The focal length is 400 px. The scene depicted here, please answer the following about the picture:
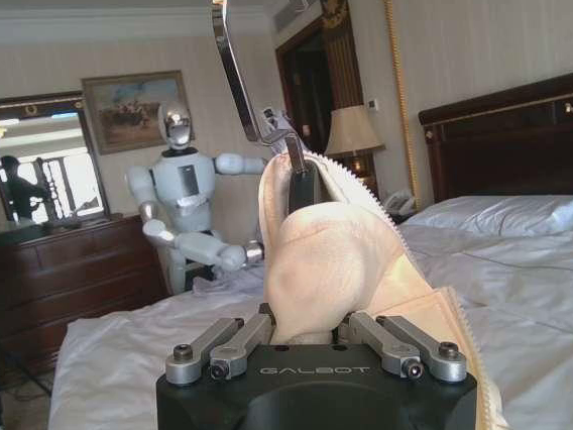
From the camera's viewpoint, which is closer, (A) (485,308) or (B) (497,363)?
(B) (497,363)

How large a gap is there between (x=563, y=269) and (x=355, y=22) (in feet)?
7.74

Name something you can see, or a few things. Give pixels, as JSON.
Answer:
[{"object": "clothes hanger", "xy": [298, 186]}]

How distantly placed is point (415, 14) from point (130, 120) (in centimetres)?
231.5

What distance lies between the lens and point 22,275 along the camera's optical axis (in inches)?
102.44

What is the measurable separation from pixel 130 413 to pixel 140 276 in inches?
89.58

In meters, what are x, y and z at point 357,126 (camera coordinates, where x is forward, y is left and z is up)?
(2.666, -0.475, 0.590)

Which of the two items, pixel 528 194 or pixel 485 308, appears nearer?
pixel 485 308

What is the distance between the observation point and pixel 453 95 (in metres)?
2.27

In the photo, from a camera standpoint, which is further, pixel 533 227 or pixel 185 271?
pixel 185 271

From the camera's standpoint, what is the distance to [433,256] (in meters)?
1.38

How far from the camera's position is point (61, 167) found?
3.07 m

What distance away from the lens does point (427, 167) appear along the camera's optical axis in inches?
100.25

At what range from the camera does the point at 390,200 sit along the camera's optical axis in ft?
8.50

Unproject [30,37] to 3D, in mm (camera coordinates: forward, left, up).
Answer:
(2977, 1942, 1345)

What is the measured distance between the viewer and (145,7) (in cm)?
329.6

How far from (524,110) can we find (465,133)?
34.5cm

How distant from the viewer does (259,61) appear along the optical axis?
382.8cm
